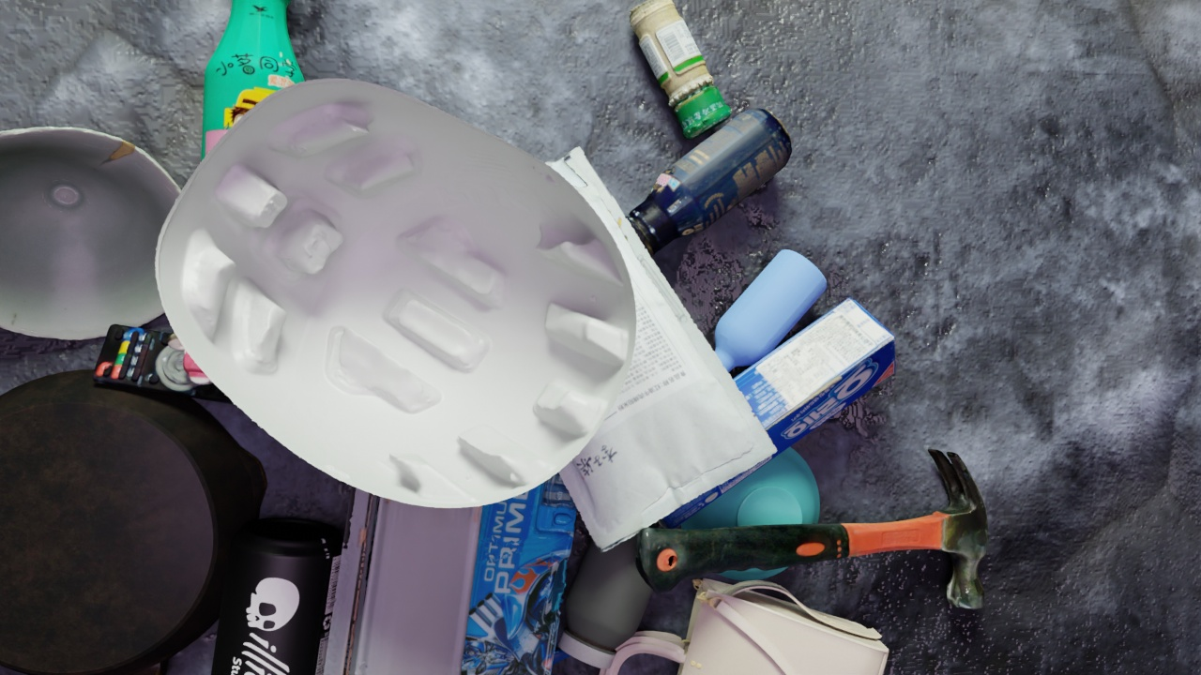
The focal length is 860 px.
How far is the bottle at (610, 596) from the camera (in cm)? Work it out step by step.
Edge pixels: (634, 538), (580, 661)
Real size ≈ 10.4 cm
Size in the image = √((634 - 580)² + (661 - 538)²) = 134 px
Distance = focal length × real size / size in the image = 860 × 10.4 / 134 = 66.7 cm
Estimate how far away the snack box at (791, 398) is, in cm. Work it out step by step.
Edge pixels: (662, 520), (894, 358)
Real size ≈ 22.2 cm
Size in the image = √((894 - 662)² + (520 - 358)²) = 283 px
Distance = focal length × real size / size in the image = 860 × 22.2 / 283 = 67.5 cm
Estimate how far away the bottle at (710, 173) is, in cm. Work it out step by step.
Edge pixels: (638, 236), (782, 123)
Real size ≈ 14.3 cm
Size in the image = √((782 - 638)² + (236 - 123)²) = 183 px
Distance = focal length × real size / size in the image = 860 × 14.3 / 183 = 67.2 cm
